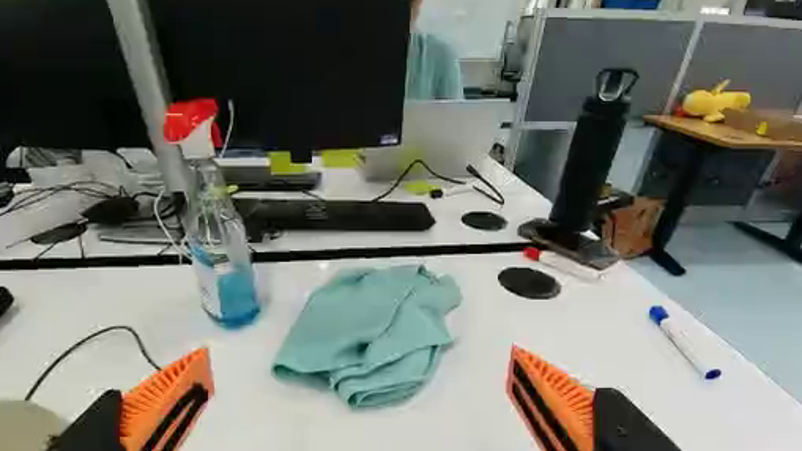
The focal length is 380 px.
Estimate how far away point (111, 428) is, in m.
0.116
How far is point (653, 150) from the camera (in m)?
2.103
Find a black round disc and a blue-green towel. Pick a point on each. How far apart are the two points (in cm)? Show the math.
Black round disc: at (527, 283), depth ≈ 57.9 cm
Blue-green towel: at (369, 338), depth ≈ 42.4 cm
Offset in the image plane ≈ 25.6 cm
Depth offset = 57.9 - 42.4 = 15.5 cm
Straight-line distance = sqrt(offset in the image plane^2 + depth offset^2) = sqrt(25.6^2 + 15.5^2) = 29.9 cm
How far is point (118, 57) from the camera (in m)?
0.591
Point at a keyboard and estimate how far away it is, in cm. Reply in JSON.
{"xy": [262, 213], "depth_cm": 71.7}
